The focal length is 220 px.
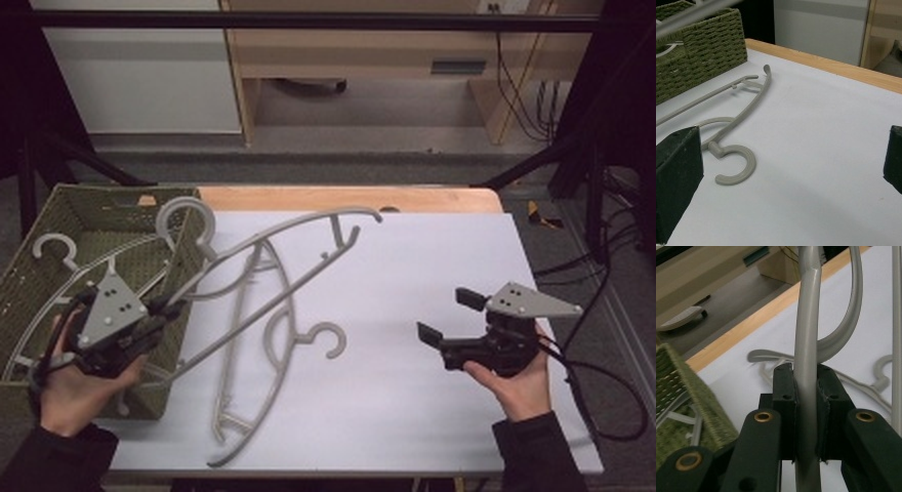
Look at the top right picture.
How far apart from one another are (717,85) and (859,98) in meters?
0.288

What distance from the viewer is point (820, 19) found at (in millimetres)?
1485

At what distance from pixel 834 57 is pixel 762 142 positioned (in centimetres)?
140.3

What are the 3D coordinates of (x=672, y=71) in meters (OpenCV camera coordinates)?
(-0.207, -0.101, 0.428)

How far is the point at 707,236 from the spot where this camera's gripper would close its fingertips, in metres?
0.184

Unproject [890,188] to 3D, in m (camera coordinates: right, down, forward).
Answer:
(0.130, 0.076, 0.262)

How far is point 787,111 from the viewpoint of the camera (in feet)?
1.274

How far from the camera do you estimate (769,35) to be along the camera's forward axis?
5.162 ft

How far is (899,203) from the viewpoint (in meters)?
0.247

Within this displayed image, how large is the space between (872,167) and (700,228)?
0.218 meters

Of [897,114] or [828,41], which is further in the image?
[828,41]

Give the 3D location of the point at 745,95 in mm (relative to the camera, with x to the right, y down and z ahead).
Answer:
(-65, -53, 435)

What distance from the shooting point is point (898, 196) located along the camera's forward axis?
10.01 inches

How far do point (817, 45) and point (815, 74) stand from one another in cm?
122.6

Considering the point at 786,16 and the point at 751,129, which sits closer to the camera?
the point at 751,129

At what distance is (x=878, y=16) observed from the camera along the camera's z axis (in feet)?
4.266

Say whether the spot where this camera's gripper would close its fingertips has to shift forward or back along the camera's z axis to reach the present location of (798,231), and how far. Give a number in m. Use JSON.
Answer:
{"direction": "forward", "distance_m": 0.119}

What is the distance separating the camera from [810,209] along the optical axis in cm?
24.9

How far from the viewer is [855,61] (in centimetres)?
150.9

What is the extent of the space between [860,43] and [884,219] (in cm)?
139.6

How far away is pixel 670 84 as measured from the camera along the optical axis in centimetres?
43.3

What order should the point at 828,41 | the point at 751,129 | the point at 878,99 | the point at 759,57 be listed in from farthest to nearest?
the point at 828,41 → the point at 759,57 → the point at 878,99 → the point at 751,129

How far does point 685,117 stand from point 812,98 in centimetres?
23.2

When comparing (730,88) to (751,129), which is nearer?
(751,129)

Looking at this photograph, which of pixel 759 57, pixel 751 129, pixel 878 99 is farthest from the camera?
pixel 759 57

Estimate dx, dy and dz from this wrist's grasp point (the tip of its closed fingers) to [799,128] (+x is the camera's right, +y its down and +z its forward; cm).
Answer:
(2.7, 0.2, 24.0)

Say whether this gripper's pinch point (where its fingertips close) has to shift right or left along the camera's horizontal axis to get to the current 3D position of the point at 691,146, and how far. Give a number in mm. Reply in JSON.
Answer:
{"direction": "left", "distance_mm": 41}
